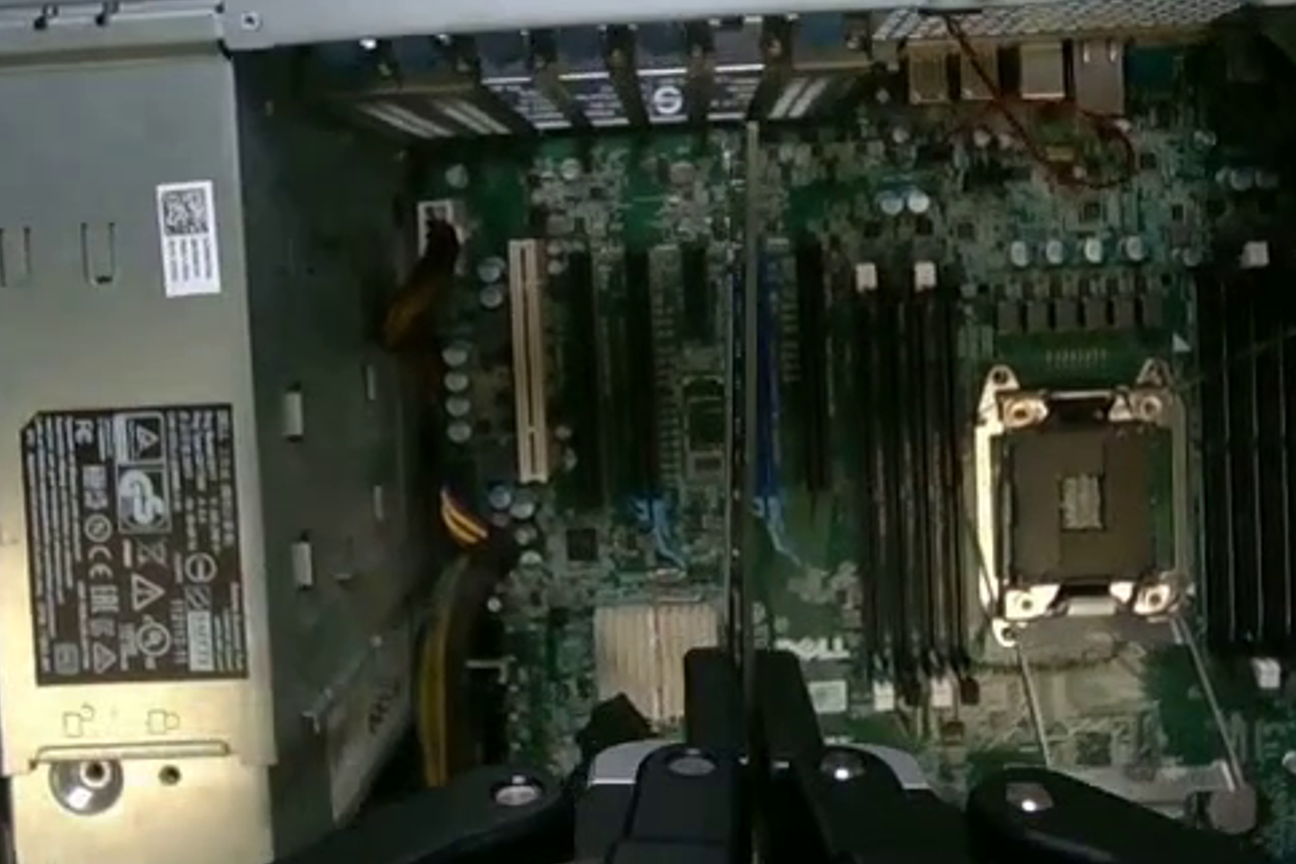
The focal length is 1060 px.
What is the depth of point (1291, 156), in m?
0.379
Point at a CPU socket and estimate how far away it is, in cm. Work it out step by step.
Position in the image: (1080, 470)
Edges: (1077, 390), (1085, 612)
Span in pixels = sqrt((1085 - 1077)^2 + (612 - 390)^2) = 222 px
Physical span: about 8.1 cm
Distance = focal length * physical span / span in pixels = 1060 * 8.1 / 222 = 38.7 cm
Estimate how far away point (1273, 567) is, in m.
0.381
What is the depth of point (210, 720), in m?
0.243
